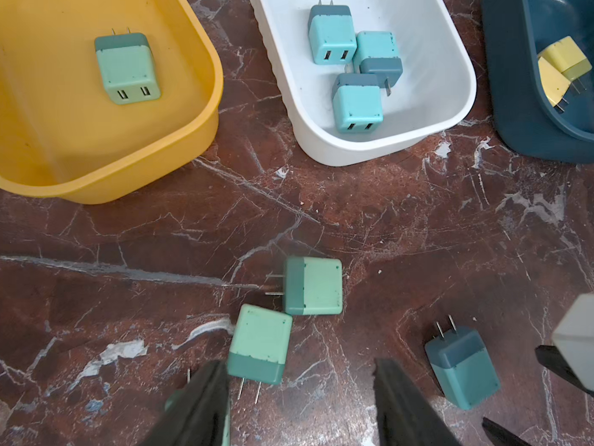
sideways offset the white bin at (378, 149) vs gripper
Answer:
Right 61 millimeters.
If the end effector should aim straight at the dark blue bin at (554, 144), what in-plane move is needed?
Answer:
Right 244 millimeters, up 19 millimeters.
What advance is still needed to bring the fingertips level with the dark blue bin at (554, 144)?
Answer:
Roughly 208 millimeters.
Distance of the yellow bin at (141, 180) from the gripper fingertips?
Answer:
Roughly 191 millimeters.
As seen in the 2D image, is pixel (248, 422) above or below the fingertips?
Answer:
Below.
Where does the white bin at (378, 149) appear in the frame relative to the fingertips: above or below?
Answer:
Above.
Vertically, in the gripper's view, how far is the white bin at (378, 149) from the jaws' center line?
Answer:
Up 29 millimeters.
